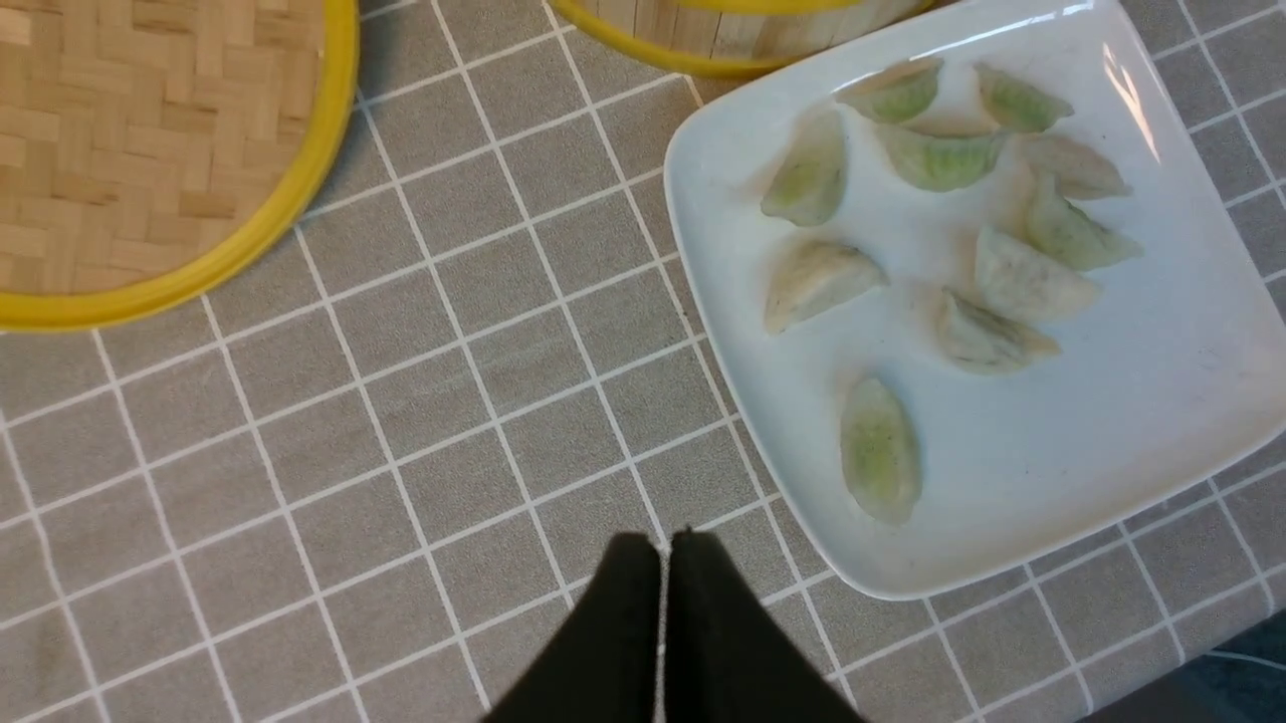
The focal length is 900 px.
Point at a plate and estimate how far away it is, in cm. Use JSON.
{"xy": [1055, 451], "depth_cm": 40.2}
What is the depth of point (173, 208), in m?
0.39
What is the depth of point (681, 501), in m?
0.39
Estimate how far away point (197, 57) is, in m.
0.39
